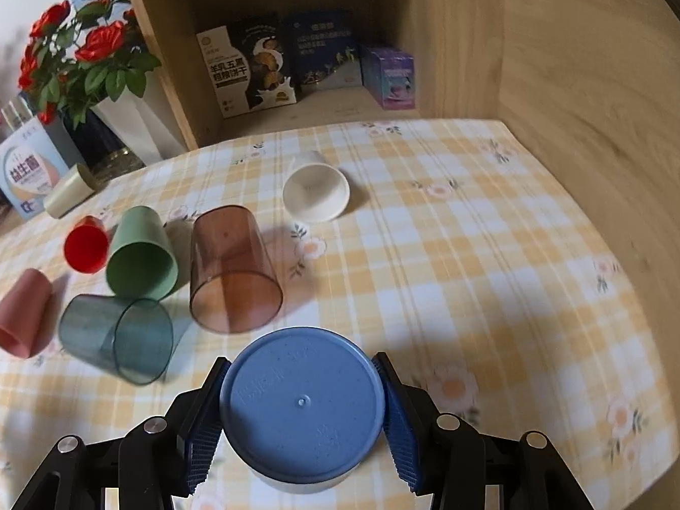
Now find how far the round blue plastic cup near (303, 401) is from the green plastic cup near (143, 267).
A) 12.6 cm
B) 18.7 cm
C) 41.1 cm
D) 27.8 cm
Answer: D
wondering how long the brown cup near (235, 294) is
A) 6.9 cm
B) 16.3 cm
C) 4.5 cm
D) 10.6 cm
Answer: D
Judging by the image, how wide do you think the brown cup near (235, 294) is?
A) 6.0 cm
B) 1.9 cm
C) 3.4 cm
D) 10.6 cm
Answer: A
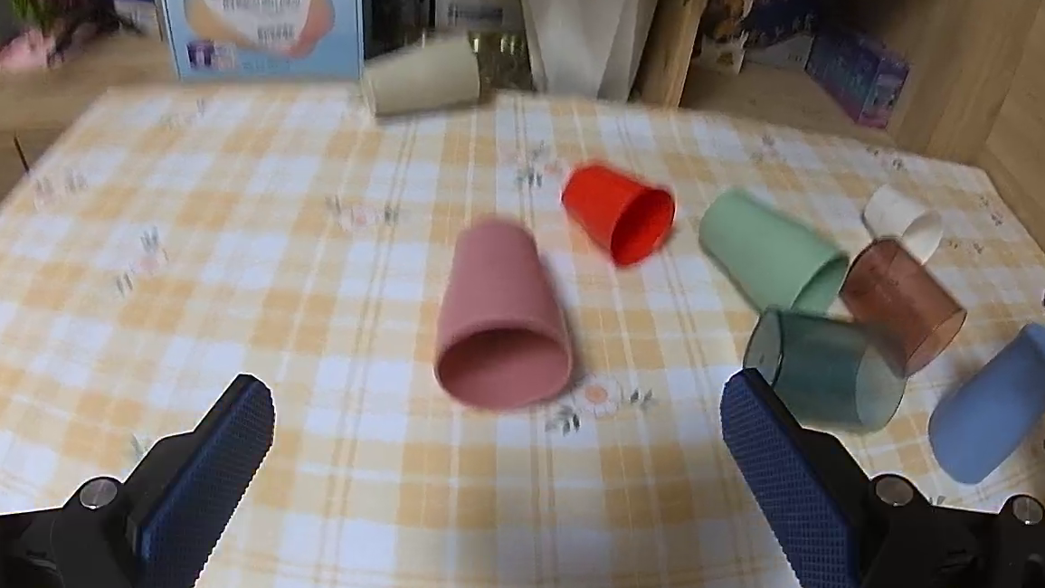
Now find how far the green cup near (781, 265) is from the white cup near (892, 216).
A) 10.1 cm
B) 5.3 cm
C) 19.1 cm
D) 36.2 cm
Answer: C
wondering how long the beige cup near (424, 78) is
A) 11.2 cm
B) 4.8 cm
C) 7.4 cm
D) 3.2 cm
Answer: A
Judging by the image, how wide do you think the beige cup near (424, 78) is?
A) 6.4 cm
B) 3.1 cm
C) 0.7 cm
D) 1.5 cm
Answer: A
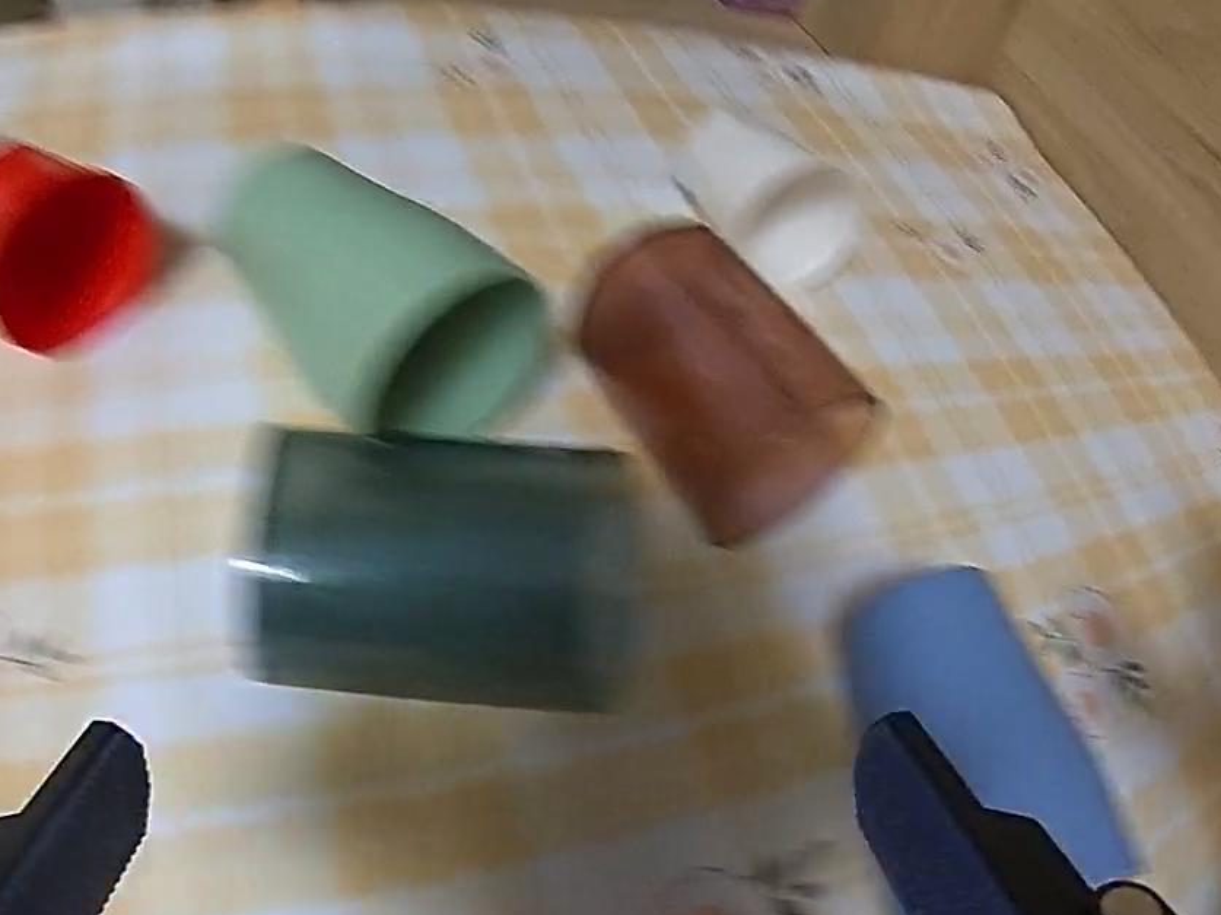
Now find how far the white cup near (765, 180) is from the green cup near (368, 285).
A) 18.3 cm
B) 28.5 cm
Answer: A
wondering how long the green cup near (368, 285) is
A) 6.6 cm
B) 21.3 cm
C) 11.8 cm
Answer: C
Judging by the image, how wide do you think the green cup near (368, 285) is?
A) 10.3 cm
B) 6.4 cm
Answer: B
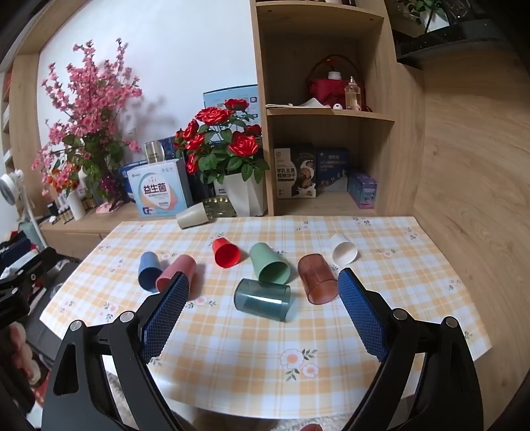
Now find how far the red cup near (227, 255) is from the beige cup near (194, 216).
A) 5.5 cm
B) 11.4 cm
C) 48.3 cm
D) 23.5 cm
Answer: D
